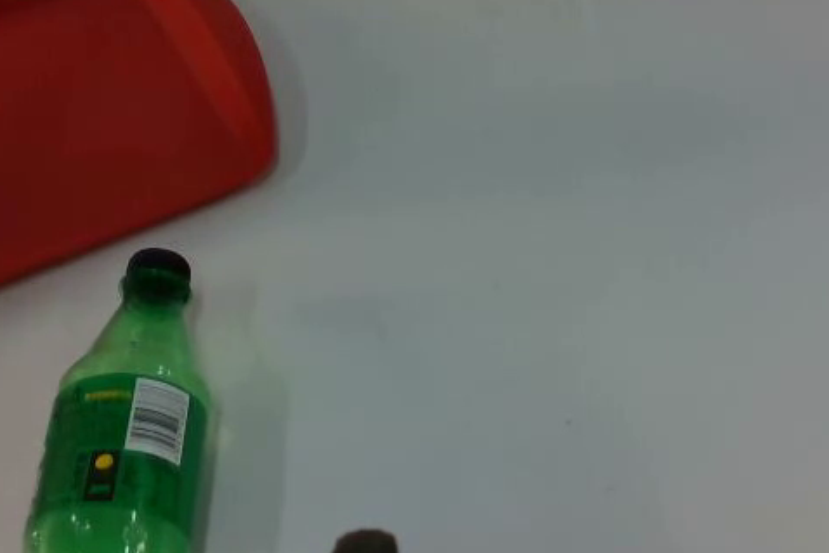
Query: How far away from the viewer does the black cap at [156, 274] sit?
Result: It's roughly 48 cm from the lens.
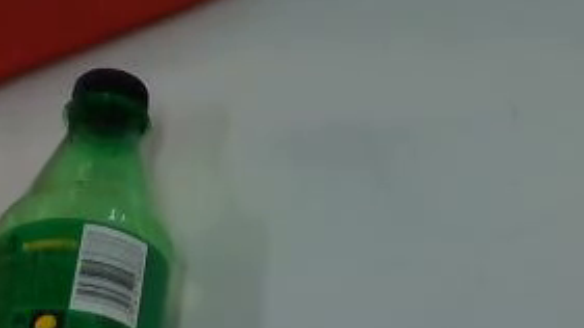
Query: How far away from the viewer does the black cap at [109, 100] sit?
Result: It's roughly 48 cm from the lens.
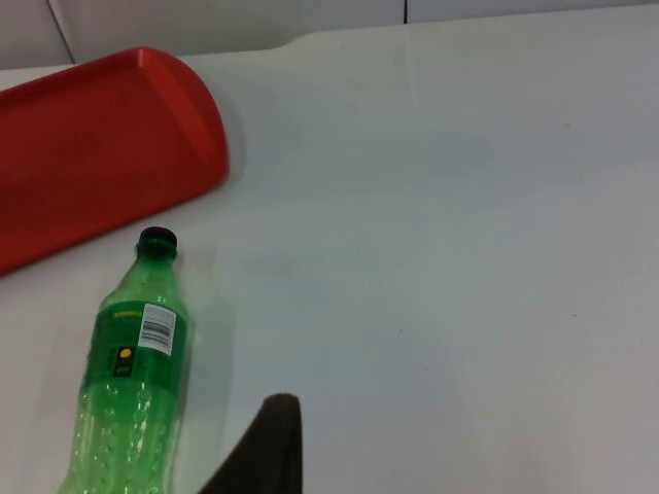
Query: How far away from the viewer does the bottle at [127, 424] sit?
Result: It's roughly 38 cm from the lens.
